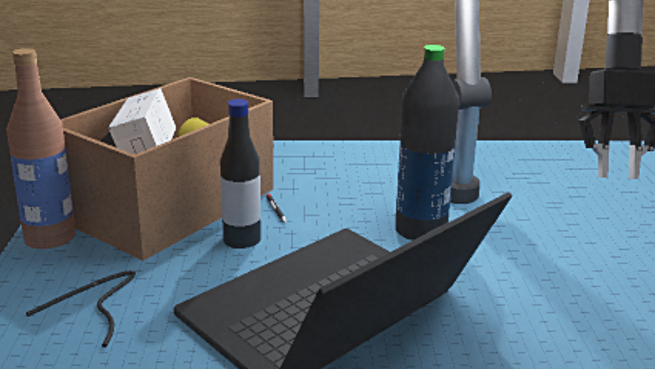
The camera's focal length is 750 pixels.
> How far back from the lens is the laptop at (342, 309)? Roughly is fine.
About 0.83 m.
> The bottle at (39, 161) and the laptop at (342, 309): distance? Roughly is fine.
About 0.55 m.
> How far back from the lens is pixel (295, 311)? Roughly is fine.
About 1.03 m.
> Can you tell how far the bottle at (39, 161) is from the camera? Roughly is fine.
About 1.12 m.
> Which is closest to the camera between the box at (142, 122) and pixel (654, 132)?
Pixel (654, 132).
